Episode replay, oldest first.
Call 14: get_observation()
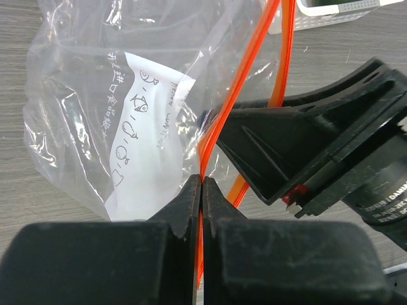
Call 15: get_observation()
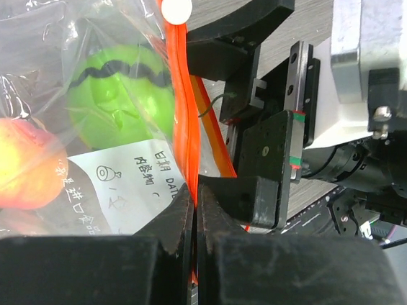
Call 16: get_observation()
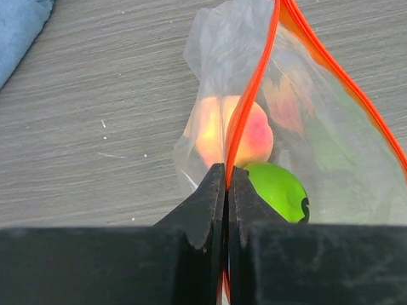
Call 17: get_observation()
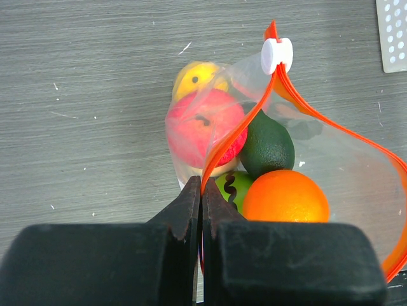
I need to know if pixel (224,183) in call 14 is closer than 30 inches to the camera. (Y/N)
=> Y.
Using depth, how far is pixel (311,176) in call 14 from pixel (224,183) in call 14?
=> Just about 8.4 inches.
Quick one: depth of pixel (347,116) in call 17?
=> The depth is 14.9 inches.
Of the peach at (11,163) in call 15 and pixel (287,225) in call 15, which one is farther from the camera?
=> Pixel (287,225) in call 15 is deeper.
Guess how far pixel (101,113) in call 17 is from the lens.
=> It's roughly 13.6 inches from the lens.
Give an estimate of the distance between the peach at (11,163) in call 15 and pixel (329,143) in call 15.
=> The distance is about 12.0 inches.
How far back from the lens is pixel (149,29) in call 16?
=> Approximately 16.2 inches.
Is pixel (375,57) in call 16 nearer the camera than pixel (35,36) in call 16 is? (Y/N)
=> Y.
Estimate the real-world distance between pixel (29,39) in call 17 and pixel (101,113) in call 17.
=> ~5.3 inches
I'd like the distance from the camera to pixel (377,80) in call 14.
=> Close to 4.5 inches.
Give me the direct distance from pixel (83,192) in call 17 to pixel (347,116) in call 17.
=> About 16.0 inches, straight-line.
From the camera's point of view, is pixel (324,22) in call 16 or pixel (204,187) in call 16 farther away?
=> Pixel (324,22) in call 16 is the more distant one.
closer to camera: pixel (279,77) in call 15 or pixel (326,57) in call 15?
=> Pixel (326,57) in call 15 is in front.
